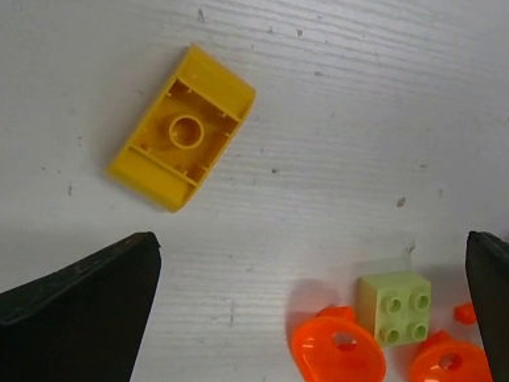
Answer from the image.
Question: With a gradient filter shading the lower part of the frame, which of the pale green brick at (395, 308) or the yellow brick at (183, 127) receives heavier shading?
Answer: The pale green brick.

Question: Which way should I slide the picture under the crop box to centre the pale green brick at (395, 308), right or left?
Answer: Left.

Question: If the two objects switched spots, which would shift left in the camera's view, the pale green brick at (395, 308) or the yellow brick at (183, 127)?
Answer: The pale green brick.

